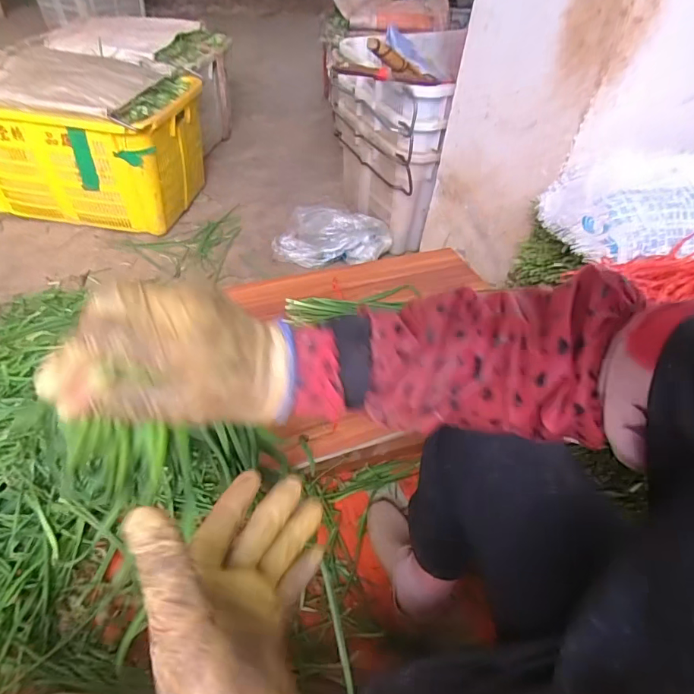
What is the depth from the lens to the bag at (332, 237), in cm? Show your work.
Opposite edges: (272, 243), (390, 232)
Actual size across the line of sight ≈ 36.3 cm
Size in pixels = √((390 − 272)² + (243 − 232)²) = 119 px
Focal length ≈ 450 px
Depth = focal length × actual size / size in pixels = 450 × 36.3 / 119 = 137.3 cm
